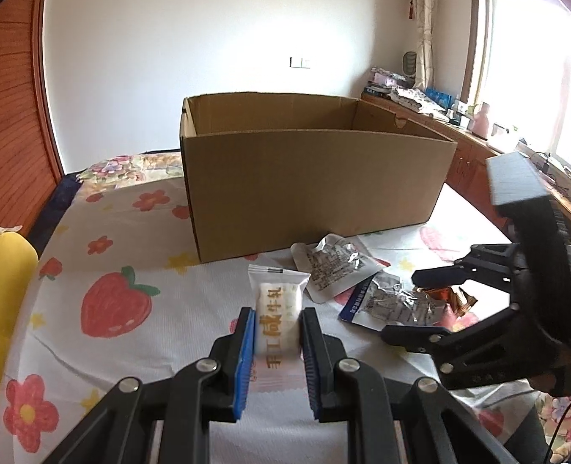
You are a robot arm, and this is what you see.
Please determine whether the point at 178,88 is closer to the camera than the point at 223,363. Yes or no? no
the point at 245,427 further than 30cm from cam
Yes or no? no
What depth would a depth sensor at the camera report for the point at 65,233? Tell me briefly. Around 25.3cm.
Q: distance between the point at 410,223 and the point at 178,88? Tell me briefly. That's roughly 183.5cm.
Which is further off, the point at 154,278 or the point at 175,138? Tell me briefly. The point at 175,138, it's more distant.
